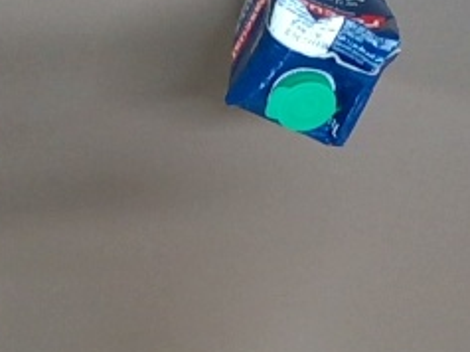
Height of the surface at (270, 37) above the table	204 mm
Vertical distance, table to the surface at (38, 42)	0 mm
